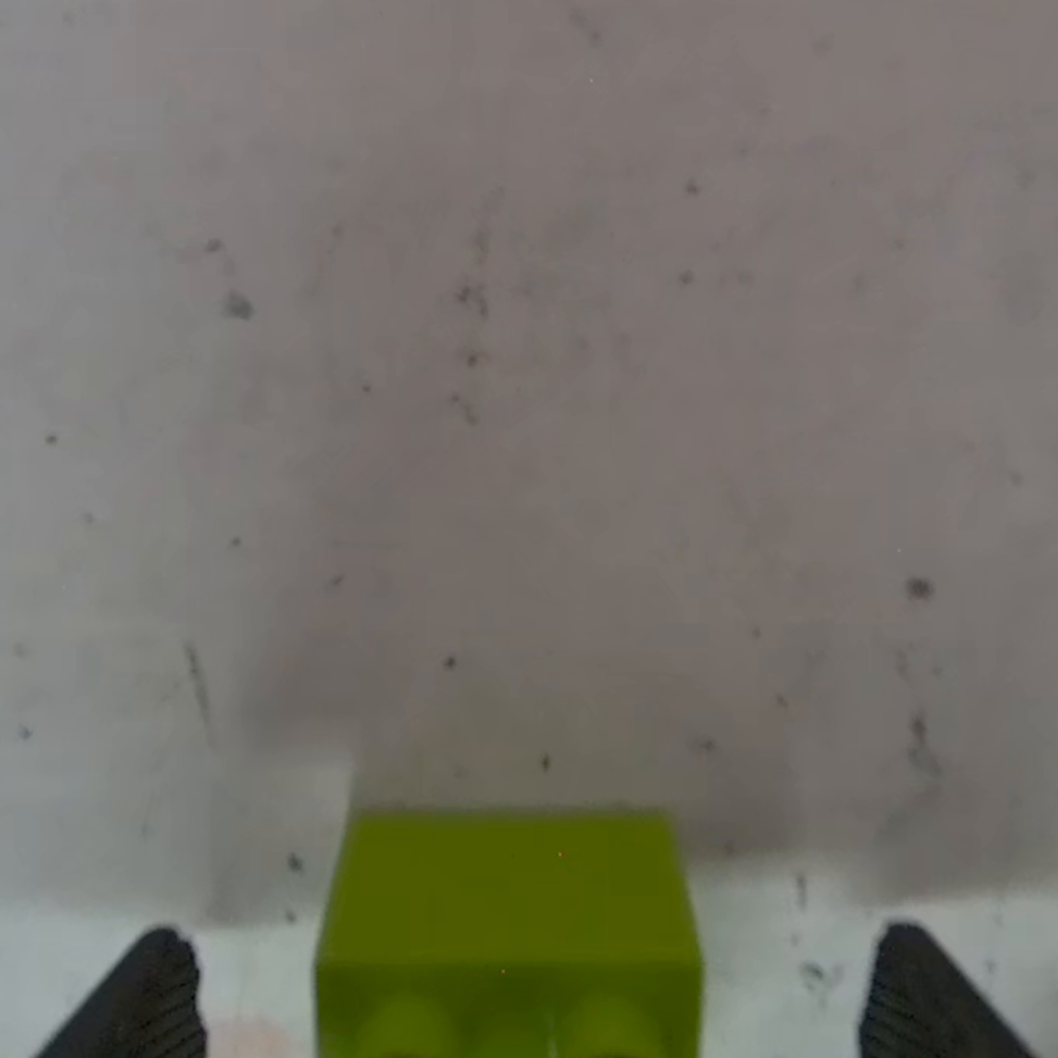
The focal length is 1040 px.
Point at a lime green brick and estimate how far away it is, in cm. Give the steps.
Location: (513, 962)
Edges: (317, 1040), (698, 1040)
Span in the image = 698 - 317 = 381 px
True span ≈ 3.0 cm
Depth = focal length · true span / span in the image = 1040 · 3.0 / 381 = 8.2 cm
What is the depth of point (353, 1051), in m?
0.080
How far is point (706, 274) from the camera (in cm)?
9.2
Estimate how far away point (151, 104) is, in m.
0.088
